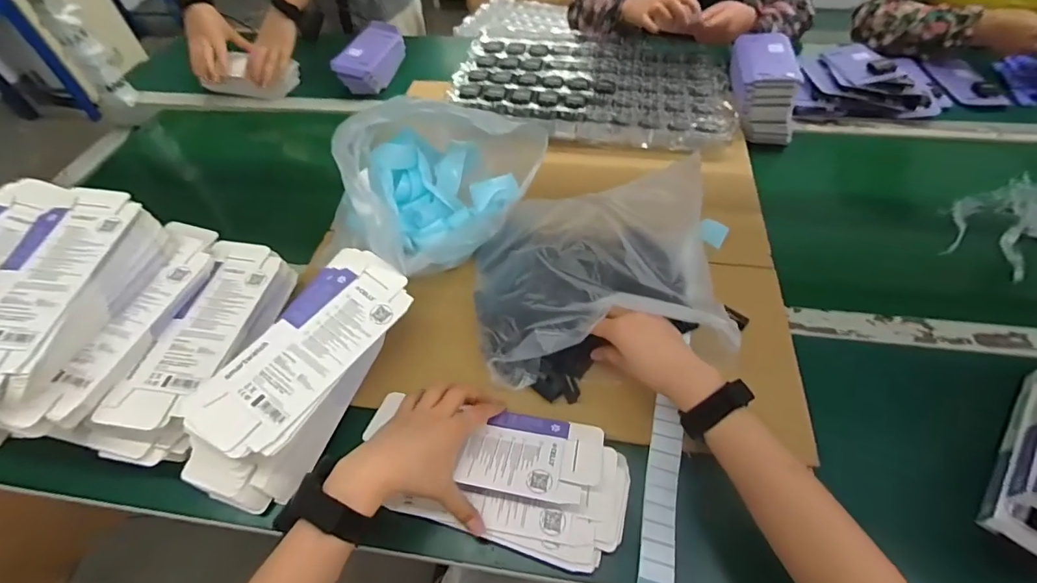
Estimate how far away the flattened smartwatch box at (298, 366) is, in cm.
48.6
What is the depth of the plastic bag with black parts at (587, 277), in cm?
54.7
